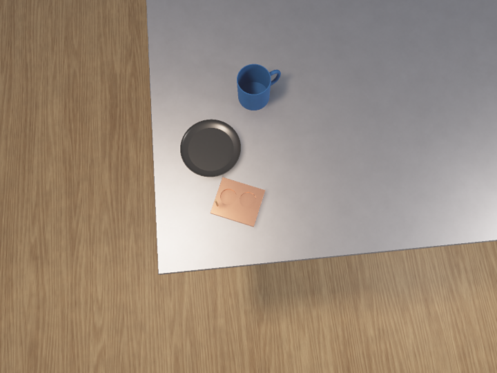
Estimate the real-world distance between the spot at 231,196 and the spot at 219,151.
12.3 centimetres.

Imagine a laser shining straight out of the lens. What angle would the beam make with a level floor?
76 deg.

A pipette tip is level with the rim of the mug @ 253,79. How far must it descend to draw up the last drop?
8.9 centimetres.

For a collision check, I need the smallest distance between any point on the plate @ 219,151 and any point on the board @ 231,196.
0.6 centimetres.

